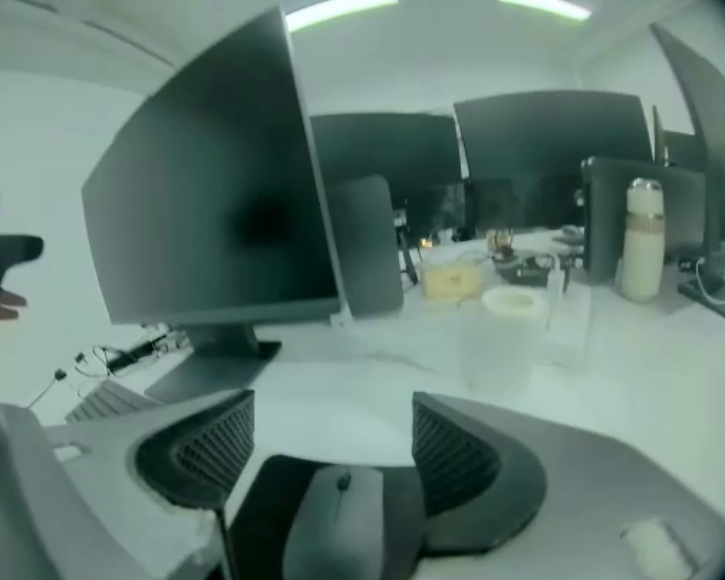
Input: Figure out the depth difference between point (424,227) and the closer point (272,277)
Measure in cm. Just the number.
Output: 45.1
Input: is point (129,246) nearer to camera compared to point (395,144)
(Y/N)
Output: Y
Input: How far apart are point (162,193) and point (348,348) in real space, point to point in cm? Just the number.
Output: 34.6
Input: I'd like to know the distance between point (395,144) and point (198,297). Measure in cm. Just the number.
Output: 61.1
